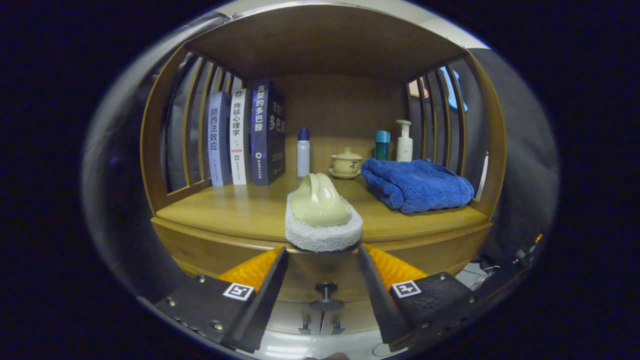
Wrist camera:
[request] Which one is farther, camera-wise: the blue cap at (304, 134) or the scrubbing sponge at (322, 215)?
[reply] The blue cap.
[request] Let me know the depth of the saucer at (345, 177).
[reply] 367 mm.
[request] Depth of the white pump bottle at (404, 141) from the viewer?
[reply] 383 mm.
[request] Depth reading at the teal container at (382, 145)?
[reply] 381 mm.
